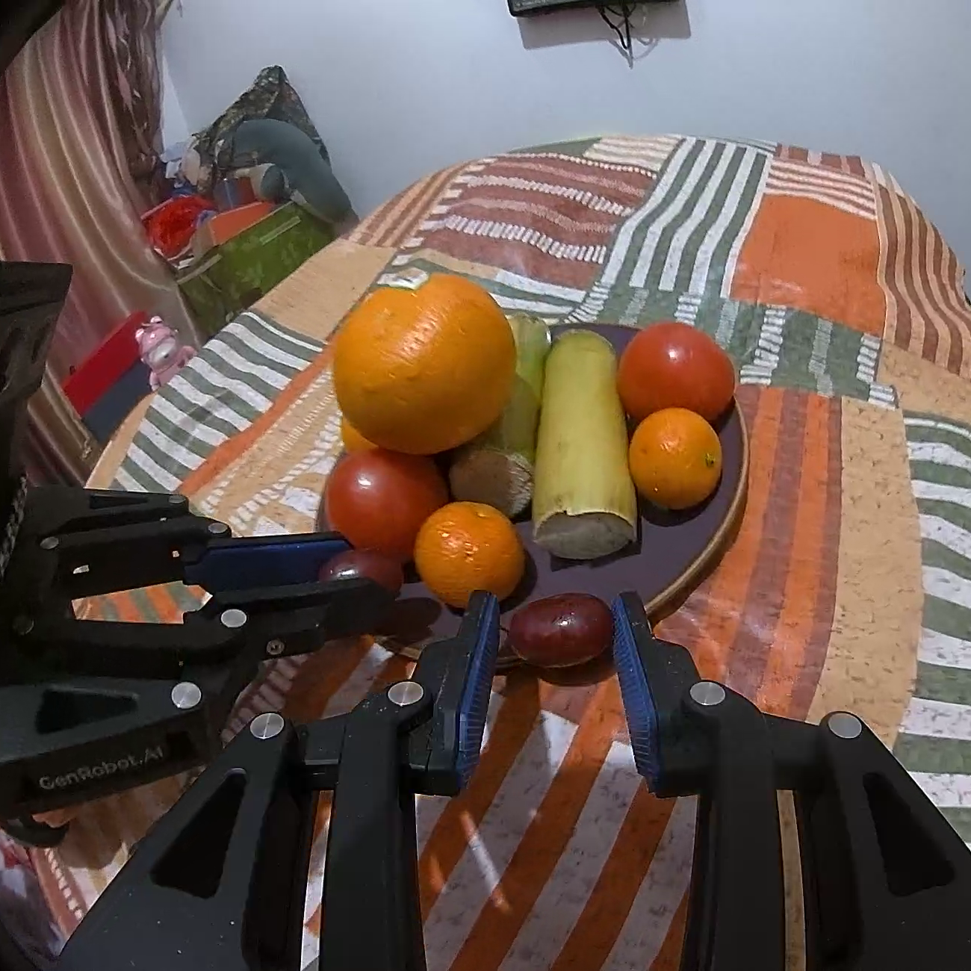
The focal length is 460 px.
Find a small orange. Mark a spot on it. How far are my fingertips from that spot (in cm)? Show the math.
Where the fingertips would meet: at (555, 623), depth ≈ 12.9 cm
Small orange: at (674, 447), depth ≈ 14.7 cm
Ahead = object depth - fingertip depth = 14.7 - 12.9 = 1.8 cm
Right of the fingertips ≈ 3.9 cm
Down from the fingertips ≈ -5.2 cm
Distance = sqrt(ahead^2 + right^2 + down^2) = sqrt(1.8^2 + 3.9^2 + (-5.2)^2) = 6.7 cm
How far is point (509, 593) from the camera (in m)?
0.153
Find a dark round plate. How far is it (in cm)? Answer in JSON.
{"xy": [677, 547], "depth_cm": 14.5}
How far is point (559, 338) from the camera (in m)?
0.206
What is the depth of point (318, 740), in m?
0.066
